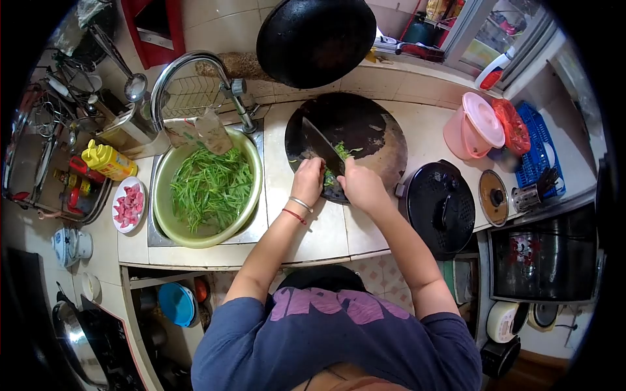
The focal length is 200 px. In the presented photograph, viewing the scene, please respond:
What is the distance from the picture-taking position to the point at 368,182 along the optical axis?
345 mm

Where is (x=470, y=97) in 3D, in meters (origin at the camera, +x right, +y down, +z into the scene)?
(0.513, -0.329, 0.394)

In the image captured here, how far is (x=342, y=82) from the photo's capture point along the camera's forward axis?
0.522 metres

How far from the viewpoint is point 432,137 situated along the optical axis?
0.561m

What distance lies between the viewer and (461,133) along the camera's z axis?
451 millimetres

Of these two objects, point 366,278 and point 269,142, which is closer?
point 269,142

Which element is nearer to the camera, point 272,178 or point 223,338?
point 223,338

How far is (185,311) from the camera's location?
0.887m

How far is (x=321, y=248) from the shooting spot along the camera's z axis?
0.480 metres

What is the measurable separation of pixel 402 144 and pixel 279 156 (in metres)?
0.351

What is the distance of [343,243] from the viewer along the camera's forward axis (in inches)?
19.19

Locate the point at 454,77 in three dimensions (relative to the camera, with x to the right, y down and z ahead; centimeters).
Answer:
(51.3, -43.5, 44.2)

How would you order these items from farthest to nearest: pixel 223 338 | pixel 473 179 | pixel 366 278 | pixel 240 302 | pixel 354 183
1. pixel 366 278
2. pixel 473 179
3. pixel 354 183
4. pixel 240 302
5. pixel 223 338

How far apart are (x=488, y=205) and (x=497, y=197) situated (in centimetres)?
7.5

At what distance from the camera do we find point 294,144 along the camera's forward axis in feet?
1.672

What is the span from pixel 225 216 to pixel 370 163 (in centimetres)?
42.9

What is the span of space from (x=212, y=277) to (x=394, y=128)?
4.596 ft

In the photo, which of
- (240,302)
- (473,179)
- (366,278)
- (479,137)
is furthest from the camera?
(366,278)

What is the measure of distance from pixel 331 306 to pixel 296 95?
1.877 ft

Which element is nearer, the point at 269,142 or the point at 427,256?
the point at 427,256

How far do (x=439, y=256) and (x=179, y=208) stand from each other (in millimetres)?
797

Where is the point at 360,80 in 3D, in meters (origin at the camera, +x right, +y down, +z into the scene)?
(0.170, -0.377, 0.517)

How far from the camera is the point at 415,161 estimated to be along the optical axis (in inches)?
20.88
